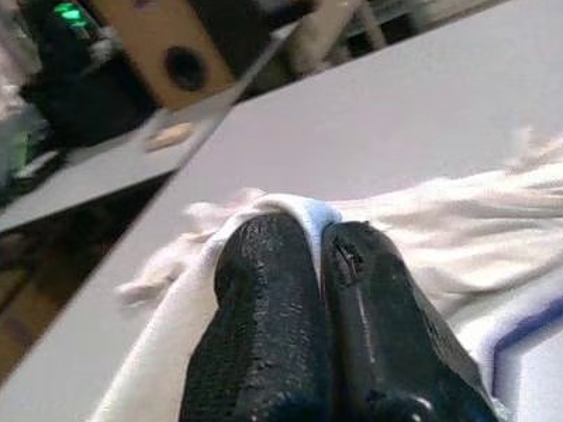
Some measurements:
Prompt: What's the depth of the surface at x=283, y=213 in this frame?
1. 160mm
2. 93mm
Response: 2

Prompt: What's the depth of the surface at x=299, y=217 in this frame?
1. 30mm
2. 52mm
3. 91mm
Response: 3

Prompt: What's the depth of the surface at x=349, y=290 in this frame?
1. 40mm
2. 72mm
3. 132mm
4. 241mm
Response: 2

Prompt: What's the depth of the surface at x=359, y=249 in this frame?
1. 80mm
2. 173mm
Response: 1

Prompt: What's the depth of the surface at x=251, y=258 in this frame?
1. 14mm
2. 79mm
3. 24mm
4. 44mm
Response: 2

